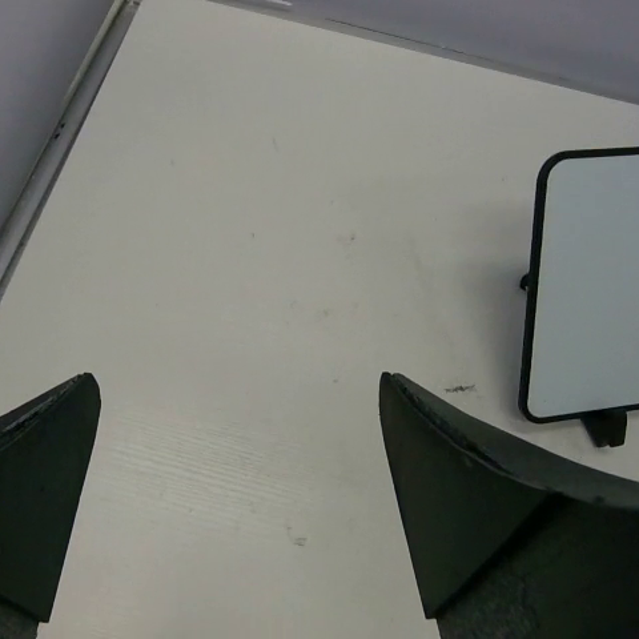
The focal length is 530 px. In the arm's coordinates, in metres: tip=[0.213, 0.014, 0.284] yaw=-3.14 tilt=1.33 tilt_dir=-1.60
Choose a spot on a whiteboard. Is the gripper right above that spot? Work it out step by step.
Whiteboard: at (605, 338)
Where the gripper would land: (216, 500)
Offset right in the picture ≈ 0.306 m
Offset up in the picture ≈ 0.124 m
Picture right, in the arm's axes = (cos(yaw), sin(yaw)) = (cos(-3.14), sin(-3.14)) = (-1.000, -0.002)
Picture up, in the arm's axes = (-sin(yaw), cos(yaw)) = (0.002, -1.000)
Move = offset right * picture right + offset up * picture up = 0.306 * (-1.000, -0.002) + 0.124 * (0.002, -1.000) = (-0.306, -0.125) m
Target = tip + move = (0.213, 0.014) + (-0.306, -0.125) = (-0.093, -0.111) m
Distance to move = sqrt((-0.306)^2 + (-0.125)^2) = 0.331 m
Lined up (within 0.02 m)? 0.331 >= 0.02, so no
